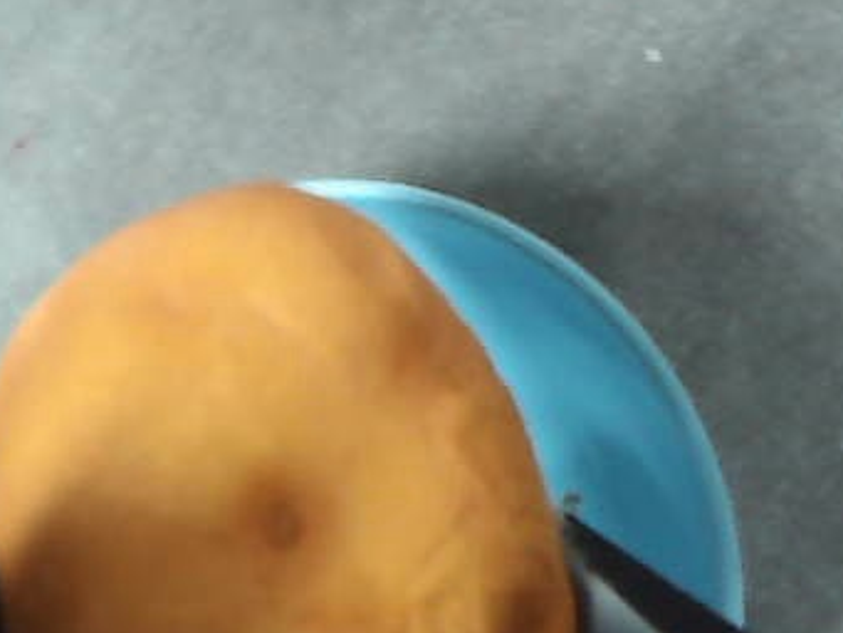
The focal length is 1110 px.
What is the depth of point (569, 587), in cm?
11.7
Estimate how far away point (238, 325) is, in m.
0.102
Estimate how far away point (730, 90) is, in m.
0.201
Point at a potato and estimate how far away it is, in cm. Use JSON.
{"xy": [283, 562], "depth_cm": 9.4}
